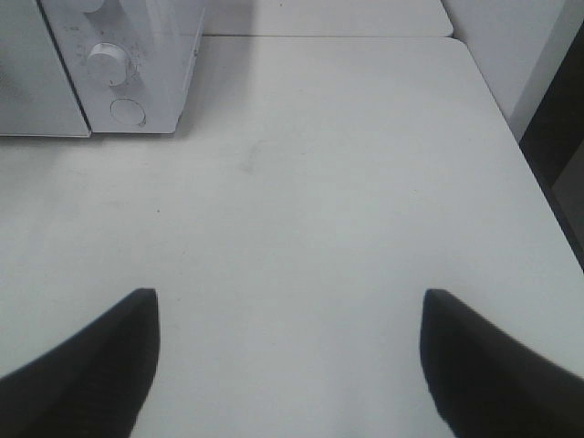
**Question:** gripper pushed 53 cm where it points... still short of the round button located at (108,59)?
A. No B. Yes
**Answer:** A. No

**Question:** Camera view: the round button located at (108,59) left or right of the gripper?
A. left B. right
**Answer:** A. left

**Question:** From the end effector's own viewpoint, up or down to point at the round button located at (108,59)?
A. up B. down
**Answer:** A. up

